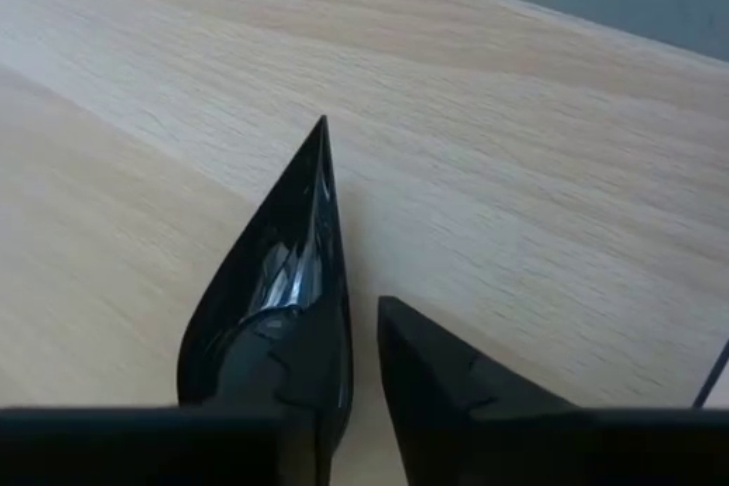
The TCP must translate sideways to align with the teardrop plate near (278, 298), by 2 cm to the left.
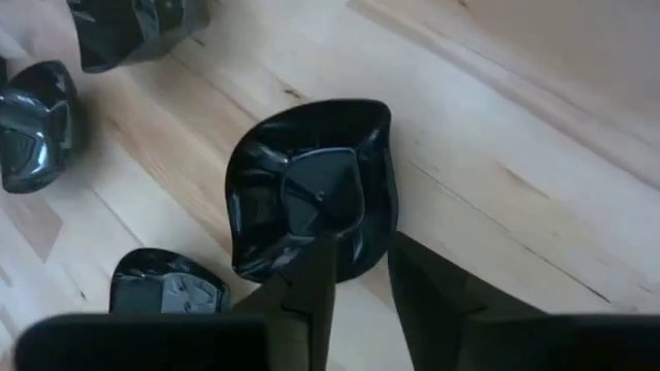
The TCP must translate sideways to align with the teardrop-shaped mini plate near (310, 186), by 2 cm to the left.
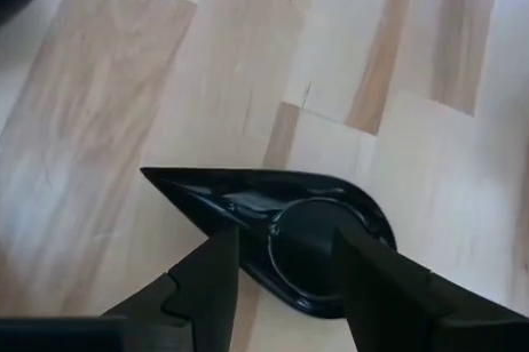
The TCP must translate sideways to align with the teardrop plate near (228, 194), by 2 cm to the left.
